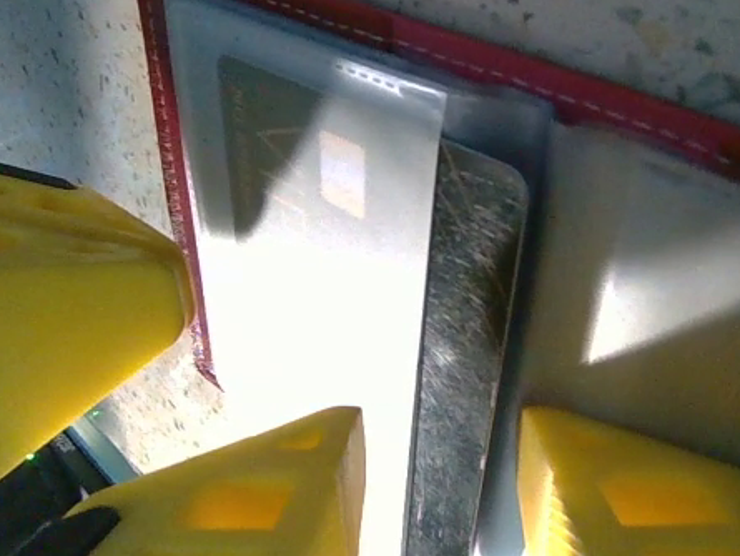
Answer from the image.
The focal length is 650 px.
Operator: If you extend the line from the whitish card @ (330, 290) through the dark grey card @ (471, 290) beyond the dark grey card @ (471, 290), does it keep heading left or right horizontally?
Robot: Right
Operator: Should I advise someone starting from the dark grey card @ (471, 290) to search to the left in the image for the whitish card @ (330, 290)?
Robot: Yes
